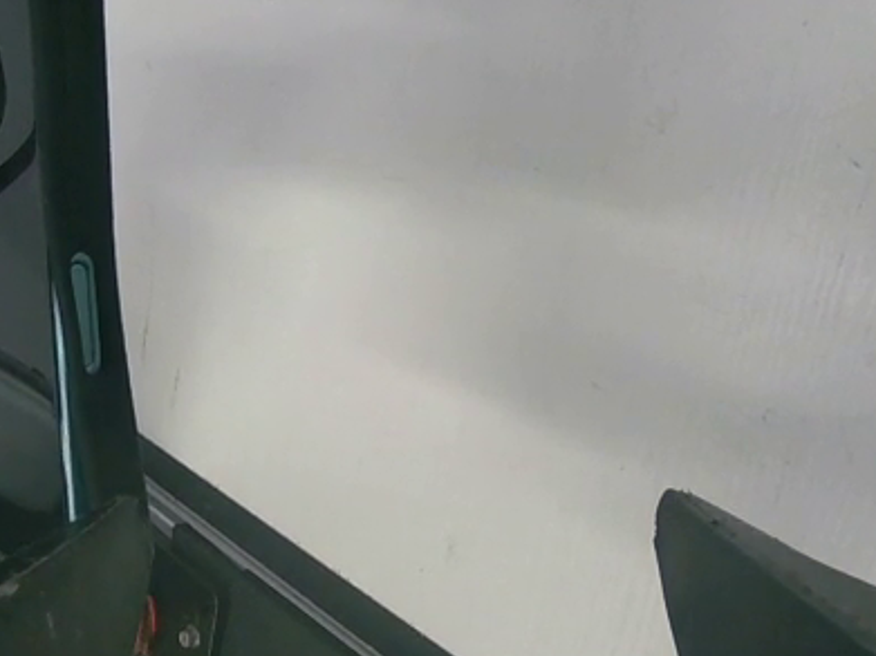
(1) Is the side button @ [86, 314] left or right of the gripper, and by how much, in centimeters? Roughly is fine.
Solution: Something like 5 cm left.
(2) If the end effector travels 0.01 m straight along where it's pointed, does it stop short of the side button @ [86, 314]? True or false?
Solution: true
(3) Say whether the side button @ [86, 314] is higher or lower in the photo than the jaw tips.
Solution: The side button @ [86, 314] is higher in the photo.
